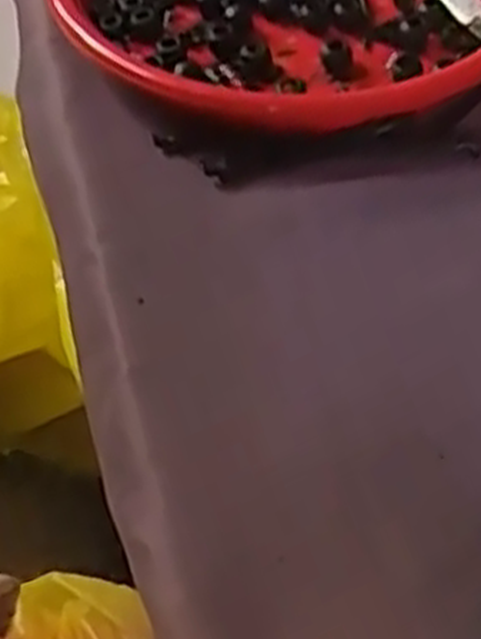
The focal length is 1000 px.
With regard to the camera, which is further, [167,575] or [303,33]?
[303,33]

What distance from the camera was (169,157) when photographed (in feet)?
1.60

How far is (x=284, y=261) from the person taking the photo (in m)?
0.44

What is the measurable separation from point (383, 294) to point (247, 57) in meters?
0.16

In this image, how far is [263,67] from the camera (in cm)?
51.6

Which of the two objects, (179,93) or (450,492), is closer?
(450,492)

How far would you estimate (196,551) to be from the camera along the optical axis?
0.35 meters

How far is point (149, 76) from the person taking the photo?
46.9cm

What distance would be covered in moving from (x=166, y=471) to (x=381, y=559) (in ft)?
0.29

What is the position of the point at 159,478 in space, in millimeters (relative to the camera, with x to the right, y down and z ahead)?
(-31, 60, 374)

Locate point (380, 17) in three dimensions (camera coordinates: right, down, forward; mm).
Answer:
(73, -155, 538)

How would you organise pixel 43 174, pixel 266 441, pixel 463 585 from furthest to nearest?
pixel 43 174
pixel 266 441
pixel 463 585

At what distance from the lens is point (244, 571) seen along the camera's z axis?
344mm

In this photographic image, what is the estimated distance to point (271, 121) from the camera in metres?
0.47

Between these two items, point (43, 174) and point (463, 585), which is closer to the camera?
point (463, 585)

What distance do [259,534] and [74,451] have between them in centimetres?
47.3

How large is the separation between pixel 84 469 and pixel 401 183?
17.35 inches

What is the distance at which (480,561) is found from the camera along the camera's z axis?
1.095ft

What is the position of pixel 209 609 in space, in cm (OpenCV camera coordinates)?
(-1.1, 10.0, 33.6)

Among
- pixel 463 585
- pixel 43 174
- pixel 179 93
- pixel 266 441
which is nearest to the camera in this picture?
pixel 463 585

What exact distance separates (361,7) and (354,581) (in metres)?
0.32

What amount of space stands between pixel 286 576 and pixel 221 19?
0.32 metres

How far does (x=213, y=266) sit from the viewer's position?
17.27 inches
